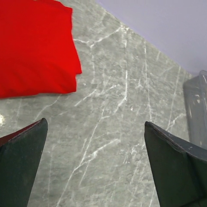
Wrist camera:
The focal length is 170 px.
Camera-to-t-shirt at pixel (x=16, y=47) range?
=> About 0.326 meters
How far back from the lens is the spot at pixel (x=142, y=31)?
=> About 0.611 meters
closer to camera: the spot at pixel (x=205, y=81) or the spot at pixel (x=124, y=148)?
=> The spot at pixel (x=124, y=148)
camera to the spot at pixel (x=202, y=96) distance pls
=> About 0.745 meters
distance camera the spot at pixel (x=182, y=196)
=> About 0.079 meters
